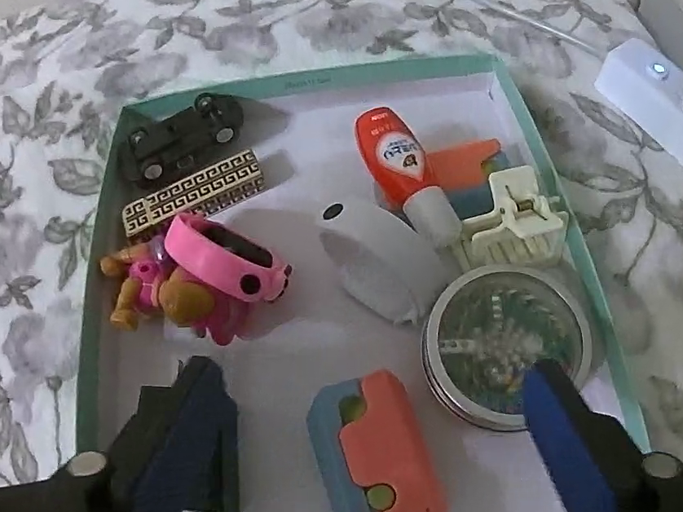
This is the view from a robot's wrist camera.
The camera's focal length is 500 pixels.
### As a shutter curtain closes across the frame starting from the right, which is hidden last, the pink watch or the orange-blue block at column 381, row 458?
[A] the pink watch
[B] the orange-blue block
A

### If crop_x is updated from the pink watch's center x to the orange bottle at column 398, row 163's center x, does the crop move toward the left or right?
[A] left
[B] right
B

### In a horizontally mirrored copy of this shot, the orange-blue block at column 381, row 458 sits on which side of the patterned bar, left or right?
[A] right
[B] left
B

### If a printer prints this photo starting from its bottom edge, which of the orange bottle at column 398, row 163 or the orange-blue block at column 381, row 458 gets printed first?
[A] the orange-blue block
[B] the orange bottle
A

### With y pointing up, when moving the mouse from the patterned bar to the white charger block at column 671, row 110, is the vertical offset negative or positive?
[A] positive
[B] negative
A

